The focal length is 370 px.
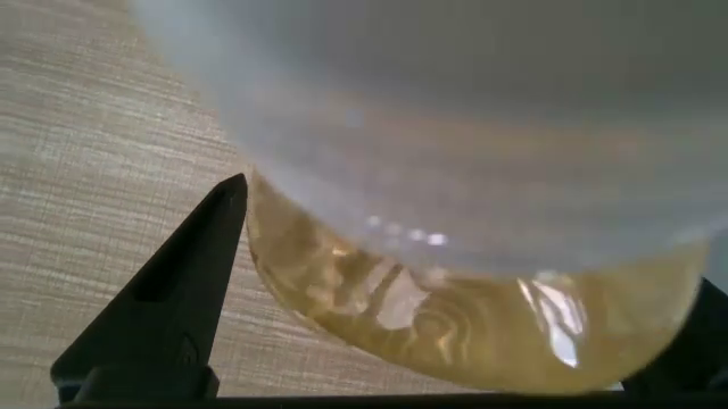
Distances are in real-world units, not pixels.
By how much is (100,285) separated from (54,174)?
62 millimetres

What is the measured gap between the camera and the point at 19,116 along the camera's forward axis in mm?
190

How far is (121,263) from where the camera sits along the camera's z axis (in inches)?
7.16

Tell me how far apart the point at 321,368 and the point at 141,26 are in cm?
20.4

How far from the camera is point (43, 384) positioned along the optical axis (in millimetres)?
172

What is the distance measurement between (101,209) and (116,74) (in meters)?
0.073

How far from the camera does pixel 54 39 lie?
0.645ft

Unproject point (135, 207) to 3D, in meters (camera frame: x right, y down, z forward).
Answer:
(-0.114, 0.002, 0.186)

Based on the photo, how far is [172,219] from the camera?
186 mm

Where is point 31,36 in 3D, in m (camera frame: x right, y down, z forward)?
(-0.177, -0.089, 0.196)

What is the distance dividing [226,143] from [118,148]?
0.056 meters

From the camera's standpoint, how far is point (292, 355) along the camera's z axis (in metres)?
0.179

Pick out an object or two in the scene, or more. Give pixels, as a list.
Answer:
- container [455,330]

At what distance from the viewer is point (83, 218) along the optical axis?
0.184 metres

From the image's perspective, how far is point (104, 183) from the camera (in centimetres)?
18.7
